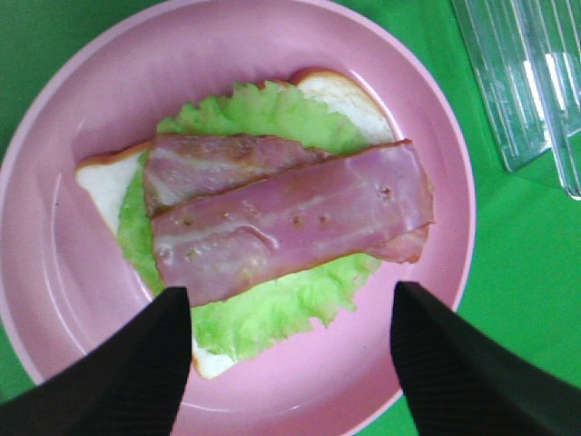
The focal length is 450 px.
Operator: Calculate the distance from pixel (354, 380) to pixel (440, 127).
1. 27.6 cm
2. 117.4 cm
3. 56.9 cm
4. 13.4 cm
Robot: 4
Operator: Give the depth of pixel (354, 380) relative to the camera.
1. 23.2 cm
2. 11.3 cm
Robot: 1
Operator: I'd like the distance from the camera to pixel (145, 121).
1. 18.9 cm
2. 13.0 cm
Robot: 1
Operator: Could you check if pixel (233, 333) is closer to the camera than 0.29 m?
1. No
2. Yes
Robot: 2
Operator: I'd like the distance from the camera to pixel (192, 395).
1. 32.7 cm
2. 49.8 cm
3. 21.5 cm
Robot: 3
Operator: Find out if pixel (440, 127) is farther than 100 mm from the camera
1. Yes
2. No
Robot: 1
